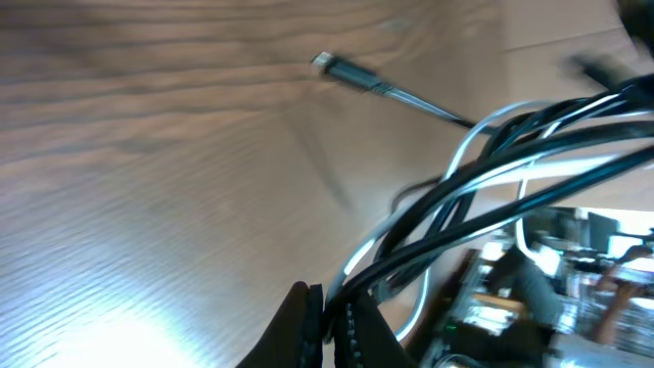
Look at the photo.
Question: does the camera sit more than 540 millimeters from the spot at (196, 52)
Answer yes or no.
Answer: No

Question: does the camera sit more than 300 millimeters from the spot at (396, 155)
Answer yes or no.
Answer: Yes

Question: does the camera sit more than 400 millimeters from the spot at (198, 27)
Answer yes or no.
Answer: No

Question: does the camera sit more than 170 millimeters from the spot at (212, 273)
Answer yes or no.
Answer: Yes

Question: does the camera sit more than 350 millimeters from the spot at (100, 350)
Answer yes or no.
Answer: No

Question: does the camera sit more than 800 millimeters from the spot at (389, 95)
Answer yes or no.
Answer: No

